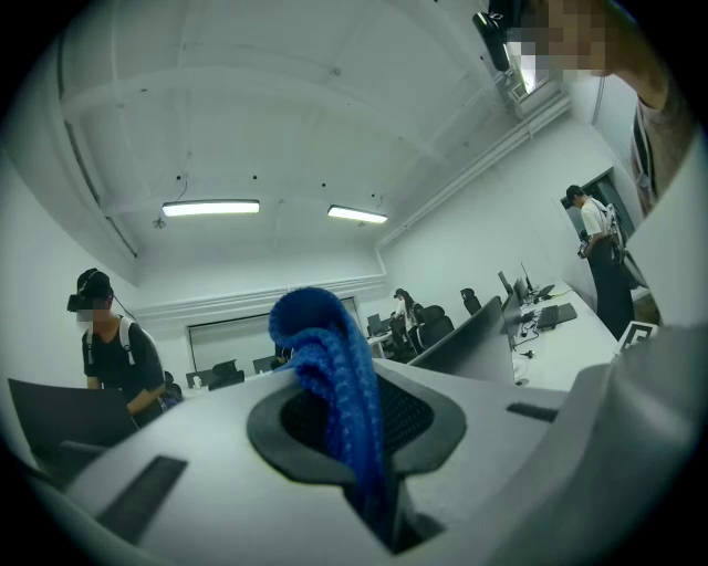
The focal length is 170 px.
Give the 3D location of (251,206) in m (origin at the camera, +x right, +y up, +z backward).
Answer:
(-1.216, 0.889, -1.749)

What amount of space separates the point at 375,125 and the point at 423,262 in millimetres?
2779

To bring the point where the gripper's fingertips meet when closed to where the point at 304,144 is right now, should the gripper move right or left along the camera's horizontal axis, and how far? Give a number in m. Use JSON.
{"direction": "left", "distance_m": 0.627}

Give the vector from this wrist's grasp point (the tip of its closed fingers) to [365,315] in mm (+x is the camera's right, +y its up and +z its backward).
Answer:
(326, -859, -4035)

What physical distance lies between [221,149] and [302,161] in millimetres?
1077

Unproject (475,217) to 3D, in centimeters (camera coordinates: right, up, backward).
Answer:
(225.9, 115.1, -257.0)

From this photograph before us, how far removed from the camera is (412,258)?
376.3 cm

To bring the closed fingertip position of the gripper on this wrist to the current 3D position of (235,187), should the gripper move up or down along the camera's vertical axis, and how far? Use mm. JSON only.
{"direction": "up", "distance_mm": 1390}

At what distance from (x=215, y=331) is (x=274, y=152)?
307.6 centimetres

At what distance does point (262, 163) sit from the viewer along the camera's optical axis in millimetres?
1810

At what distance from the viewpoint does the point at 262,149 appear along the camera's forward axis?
5.386 feet

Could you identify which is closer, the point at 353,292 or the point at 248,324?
the point at 248,324

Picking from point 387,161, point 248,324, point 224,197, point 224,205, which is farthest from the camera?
point 248,324

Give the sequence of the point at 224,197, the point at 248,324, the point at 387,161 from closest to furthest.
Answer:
the point at 224,197, the point at 387,161, the point at 248,324

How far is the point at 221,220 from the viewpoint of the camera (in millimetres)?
2305

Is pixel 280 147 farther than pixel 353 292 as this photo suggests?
No

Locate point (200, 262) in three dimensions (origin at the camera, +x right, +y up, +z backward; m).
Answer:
(-2.718, 0.305, -2.387)

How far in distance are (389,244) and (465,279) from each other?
201.2 centimetres

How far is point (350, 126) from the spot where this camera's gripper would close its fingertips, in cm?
258.2

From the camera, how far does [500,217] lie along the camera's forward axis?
7.287 ft

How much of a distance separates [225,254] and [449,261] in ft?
14.250

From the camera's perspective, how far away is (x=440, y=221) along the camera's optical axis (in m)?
3.105

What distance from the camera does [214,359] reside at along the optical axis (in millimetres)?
2270

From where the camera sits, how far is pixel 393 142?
2.062 metres

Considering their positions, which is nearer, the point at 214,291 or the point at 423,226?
the point at 214,291

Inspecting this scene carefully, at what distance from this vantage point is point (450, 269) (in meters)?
3.095

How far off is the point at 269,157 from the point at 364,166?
1449 mm
